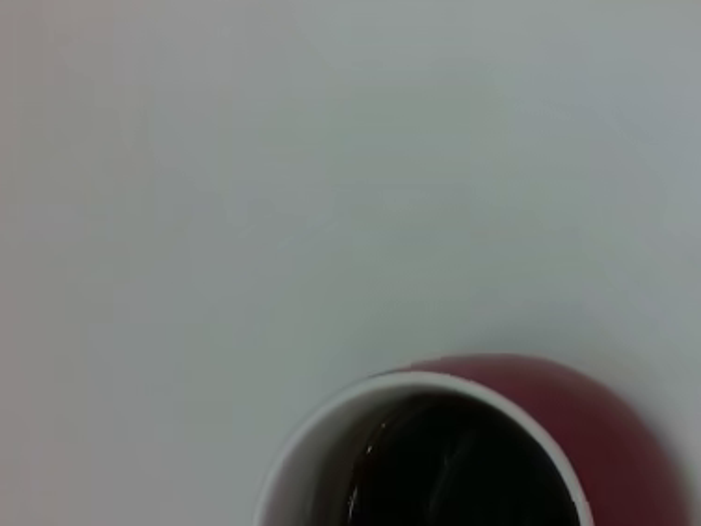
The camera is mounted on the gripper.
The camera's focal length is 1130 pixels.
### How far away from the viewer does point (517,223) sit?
Roughly 32.3 centimeters.

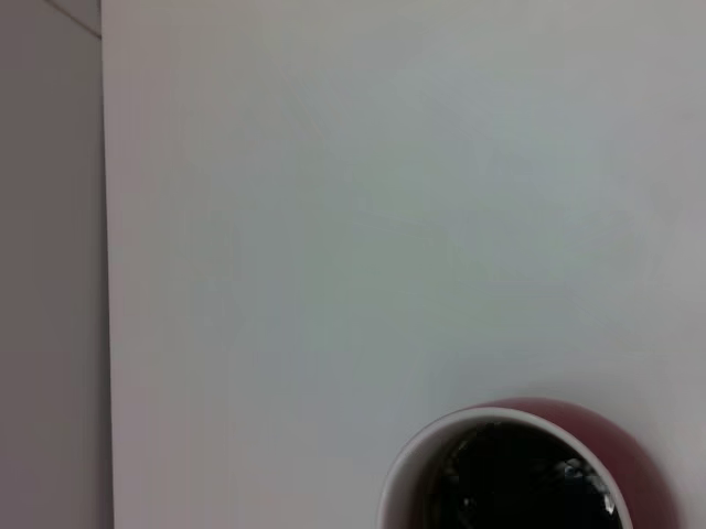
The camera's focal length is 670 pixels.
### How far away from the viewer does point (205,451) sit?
Roughly 36.9 centimeters.

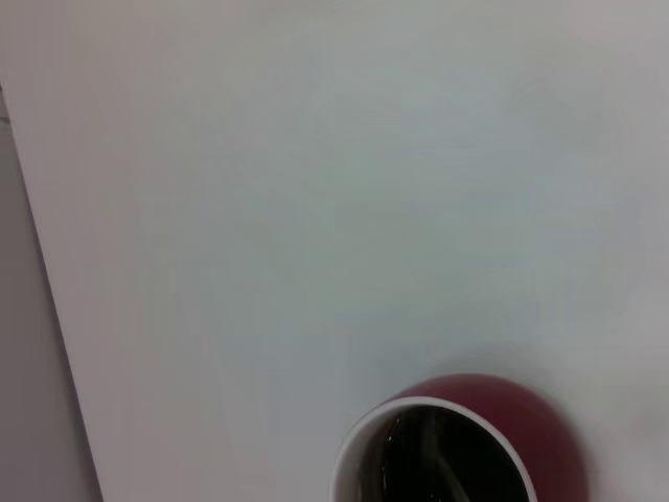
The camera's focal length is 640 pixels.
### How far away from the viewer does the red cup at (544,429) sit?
Roughly 29.1 centimeters.

